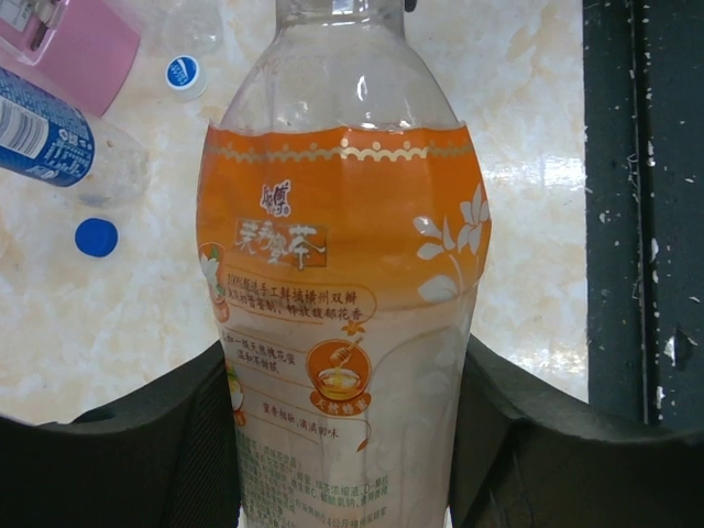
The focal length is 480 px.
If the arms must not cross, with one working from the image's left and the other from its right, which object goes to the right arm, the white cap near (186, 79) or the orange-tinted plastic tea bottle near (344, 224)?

the orange-tinted plastic tea bottle

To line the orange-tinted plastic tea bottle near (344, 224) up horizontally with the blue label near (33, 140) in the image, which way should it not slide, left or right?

right

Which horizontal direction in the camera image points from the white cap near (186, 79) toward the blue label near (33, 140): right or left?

left

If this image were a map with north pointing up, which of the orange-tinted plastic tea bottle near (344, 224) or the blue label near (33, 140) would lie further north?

the blue label

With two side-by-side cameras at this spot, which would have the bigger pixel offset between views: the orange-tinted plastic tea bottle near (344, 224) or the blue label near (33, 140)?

the orange-tinted plastic tea bottle

